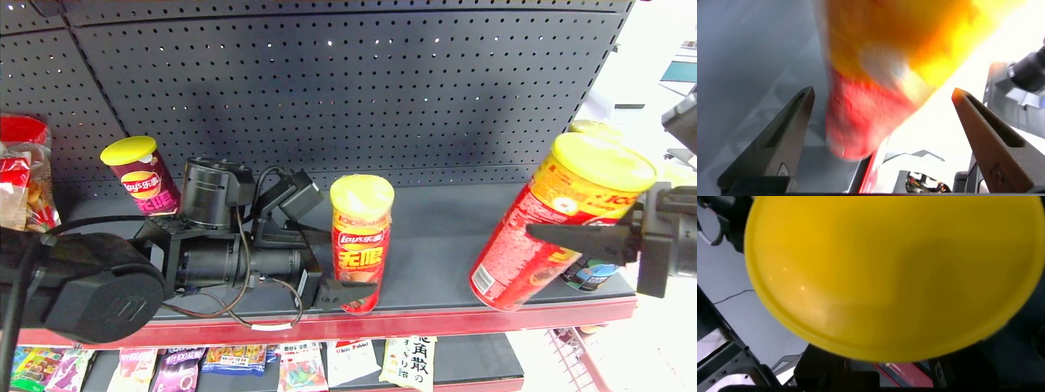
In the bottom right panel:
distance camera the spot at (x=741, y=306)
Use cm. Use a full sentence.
The spot at (x=741, y=306) has a depth from the camera of 139.8 centimeters.

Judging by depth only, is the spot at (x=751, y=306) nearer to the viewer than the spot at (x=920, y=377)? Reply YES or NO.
NO

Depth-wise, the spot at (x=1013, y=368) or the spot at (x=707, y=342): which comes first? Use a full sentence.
When the spot at (x=1013, y=368) and the spot at (x=707, y=342) are compared by distance to the camera, the closer is the spot at (x=1013, y=368).

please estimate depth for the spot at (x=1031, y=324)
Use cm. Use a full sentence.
The distance between the lens and the spot at (x=1031, y=324) is 28.6 centimeters.

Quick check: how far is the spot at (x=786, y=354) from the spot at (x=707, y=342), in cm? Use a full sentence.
Measured point to point, the spot at (x=786, y=354) and the spot at (x=707, y=342) are 84.7 centimeters apart.

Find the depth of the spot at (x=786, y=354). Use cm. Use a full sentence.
In this image, the depth of the spot at (x=786, y=354) is roughly 121.0 centimeters.

